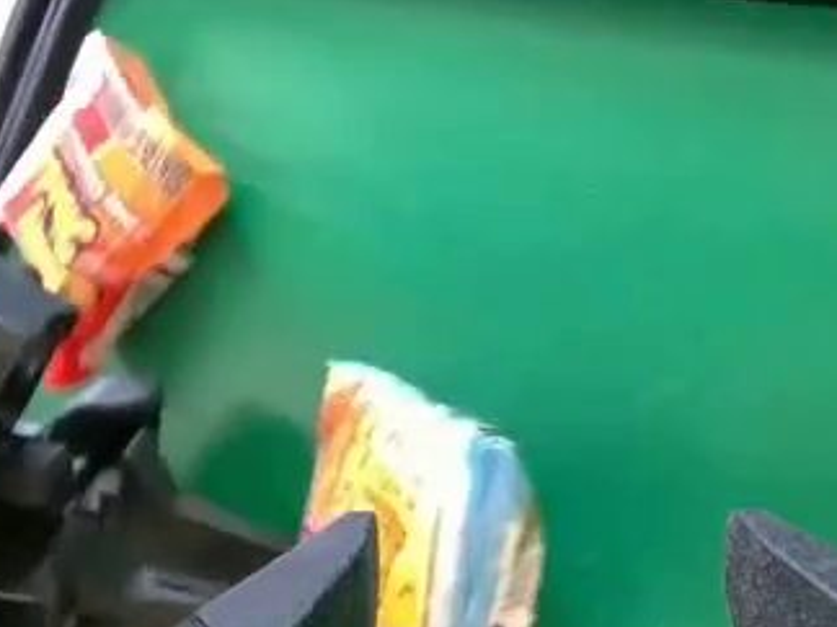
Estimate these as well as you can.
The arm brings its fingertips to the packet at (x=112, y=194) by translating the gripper 16.3cm left, 2.2cm up and 24.8cm forward.
